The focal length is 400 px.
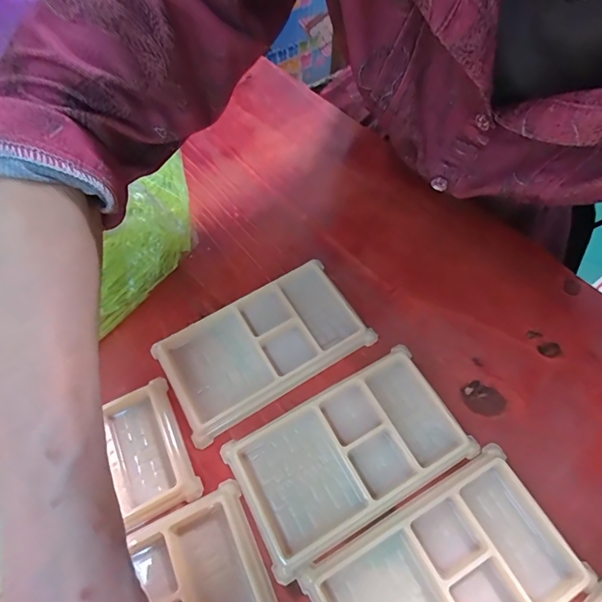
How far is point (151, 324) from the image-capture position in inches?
11.50

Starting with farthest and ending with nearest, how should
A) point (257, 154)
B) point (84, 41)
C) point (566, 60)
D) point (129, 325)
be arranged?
point (257, 154), point (129, 325), point (566, 60), point (84, 41)

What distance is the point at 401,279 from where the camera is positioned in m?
0.303

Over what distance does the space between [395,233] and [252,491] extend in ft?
0.708

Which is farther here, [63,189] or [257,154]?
[257,154]

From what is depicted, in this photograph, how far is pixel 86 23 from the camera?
16.6cm

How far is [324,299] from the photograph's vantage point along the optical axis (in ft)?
0.970

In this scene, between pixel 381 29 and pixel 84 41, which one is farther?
pixel 381 29

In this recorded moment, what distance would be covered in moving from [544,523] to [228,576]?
0.178m

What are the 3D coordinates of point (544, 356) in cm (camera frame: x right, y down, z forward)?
(16.5, 3.8, 27.2)

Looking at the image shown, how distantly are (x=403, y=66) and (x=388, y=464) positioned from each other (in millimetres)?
239

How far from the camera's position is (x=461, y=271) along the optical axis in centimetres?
30.4

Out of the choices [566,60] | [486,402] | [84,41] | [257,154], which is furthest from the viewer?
[257,154]

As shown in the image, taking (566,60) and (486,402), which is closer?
(566,60)

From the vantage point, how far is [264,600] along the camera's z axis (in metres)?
0.208

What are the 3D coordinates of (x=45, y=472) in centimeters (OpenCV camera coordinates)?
(-9.4, 6.3, 14.8)

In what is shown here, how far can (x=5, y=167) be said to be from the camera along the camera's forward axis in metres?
0.163

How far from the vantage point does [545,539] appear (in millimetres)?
222

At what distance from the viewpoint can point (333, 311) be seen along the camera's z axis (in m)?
0.294

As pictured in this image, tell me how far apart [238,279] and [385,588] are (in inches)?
8.47

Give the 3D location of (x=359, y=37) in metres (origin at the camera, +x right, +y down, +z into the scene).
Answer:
(0.032, -0.145, 0.222)

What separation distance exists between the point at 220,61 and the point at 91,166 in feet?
0.277

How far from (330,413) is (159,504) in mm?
113
